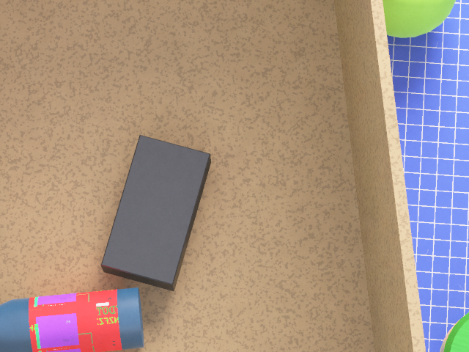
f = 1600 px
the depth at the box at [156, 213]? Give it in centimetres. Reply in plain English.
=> The box at [156, 213] lies at roughly 114.6 cm from the camera.
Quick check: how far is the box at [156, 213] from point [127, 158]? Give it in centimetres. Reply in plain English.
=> Straight-line distance, the box at [156, 213] to point [127, 158]: 6.1 cm.
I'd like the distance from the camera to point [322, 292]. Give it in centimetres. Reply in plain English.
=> In camera coordinates, point [322, 292] has a depth of 116.4 cm.
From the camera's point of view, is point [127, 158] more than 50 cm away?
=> yes
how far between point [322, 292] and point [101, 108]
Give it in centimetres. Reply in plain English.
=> The vector from point [322, 292] to point [101, 108] has a length of 21.5 cm.
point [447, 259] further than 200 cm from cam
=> no
